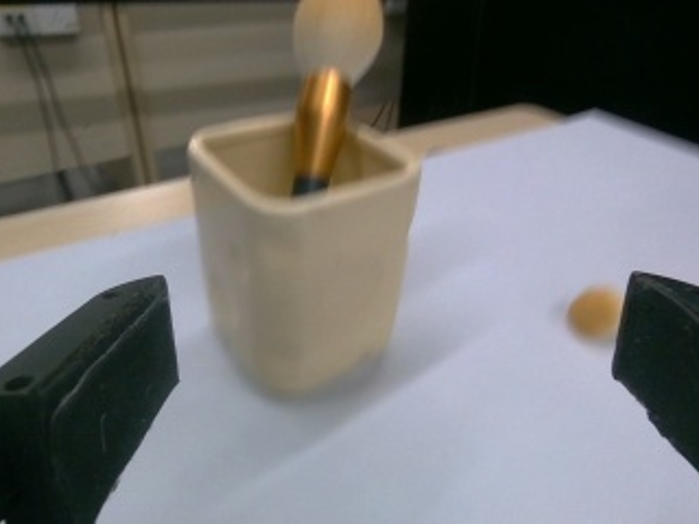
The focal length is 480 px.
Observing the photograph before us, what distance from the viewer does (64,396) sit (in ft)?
0.20

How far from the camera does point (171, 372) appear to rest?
0.289 feet

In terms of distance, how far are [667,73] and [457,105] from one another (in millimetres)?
588

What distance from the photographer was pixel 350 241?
18.9 cm

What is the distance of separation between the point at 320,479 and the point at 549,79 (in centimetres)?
132.3

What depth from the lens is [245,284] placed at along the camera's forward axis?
7.67 inches

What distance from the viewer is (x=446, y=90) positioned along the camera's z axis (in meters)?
1.45

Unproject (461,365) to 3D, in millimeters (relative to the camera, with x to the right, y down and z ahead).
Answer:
(61, 56, 258)

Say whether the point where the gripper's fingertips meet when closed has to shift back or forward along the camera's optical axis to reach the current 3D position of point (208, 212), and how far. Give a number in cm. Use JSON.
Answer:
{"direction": "forward", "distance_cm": 9.0}

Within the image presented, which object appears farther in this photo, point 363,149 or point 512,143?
point 512,143

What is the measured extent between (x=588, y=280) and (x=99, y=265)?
0.33 m

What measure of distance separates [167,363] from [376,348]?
0.575 ft

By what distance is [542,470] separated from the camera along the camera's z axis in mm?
211

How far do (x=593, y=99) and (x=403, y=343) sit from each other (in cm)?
117.5

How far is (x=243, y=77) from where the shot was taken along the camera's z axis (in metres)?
1.49

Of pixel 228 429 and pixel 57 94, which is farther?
pixel 57 94

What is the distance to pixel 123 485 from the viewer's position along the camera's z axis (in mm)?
192

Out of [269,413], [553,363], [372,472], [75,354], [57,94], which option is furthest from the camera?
[57,94]

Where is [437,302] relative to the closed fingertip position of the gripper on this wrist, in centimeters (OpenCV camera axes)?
(4.6, 1.8, 18.5)

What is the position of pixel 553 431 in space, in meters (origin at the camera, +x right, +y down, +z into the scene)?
(0.098, 0.082, 0.228)

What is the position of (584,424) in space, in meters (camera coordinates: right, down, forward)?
(0.115, 0.080, 0.232)

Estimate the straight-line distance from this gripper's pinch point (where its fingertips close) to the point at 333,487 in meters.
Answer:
0.12

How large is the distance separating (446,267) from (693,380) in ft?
0.84

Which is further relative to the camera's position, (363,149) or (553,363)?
(553,363)

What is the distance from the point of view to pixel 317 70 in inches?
8.40

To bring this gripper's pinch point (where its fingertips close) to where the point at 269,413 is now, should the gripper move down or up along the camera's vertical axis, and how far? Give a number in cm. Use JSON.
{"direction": "down", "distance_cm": 6.5}

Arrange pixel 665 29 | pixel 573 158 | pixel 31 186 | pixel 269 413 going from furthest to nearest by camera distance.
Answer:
pixel 31 186 > pixel 665 29 > pixel 573 158 > pixel 269 413
